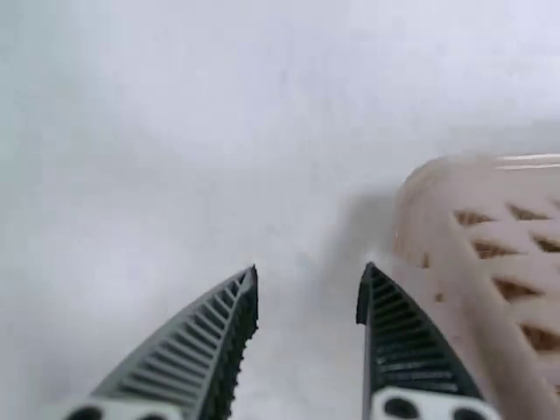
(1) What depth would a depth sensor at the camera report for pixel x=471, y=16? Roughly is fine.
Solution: Roughly 156 millimeters.
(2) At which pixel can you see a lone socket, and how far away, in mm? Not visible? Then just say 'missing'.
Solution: missing
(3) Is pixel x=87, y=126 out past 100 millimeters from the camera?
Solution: Yes
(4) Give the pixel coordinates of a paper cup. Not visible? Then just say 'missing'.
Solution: missing
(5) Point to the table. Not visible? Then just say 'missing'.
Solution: x=176, y=131
